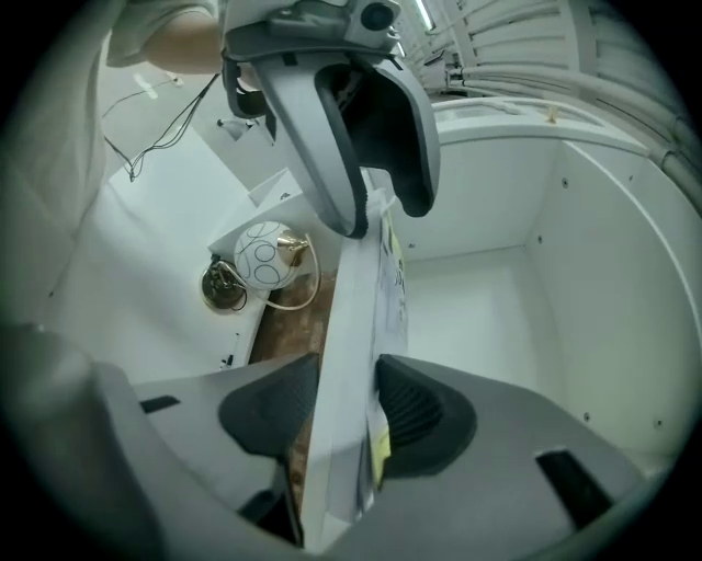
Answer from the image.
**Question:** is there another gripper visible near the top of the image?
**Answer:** Yes, a second grey gripper is visible near the top.

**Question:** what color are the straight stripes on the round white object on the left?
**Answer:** It doesn't have straight stripes; the round white object has dark circular outlines on it.

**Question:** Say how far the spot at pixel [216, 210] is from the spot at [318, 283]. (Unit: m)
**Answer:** I'd say 0.468 meters.

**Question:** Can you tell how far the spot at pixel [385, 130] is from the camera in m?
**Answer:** Approximately 0.082 meters.

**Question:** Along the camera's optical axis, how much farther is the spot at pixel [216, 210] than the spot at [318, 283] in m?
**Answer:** It's 0.149 meters deeper.

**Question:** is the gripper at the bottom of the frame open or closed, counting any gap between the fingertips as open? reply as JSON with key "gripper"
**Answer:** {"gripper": "open"}

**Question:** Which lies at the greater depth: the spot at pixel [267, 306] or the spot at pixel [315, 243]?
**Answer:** The spot at pixel [267, 306], I'd say.

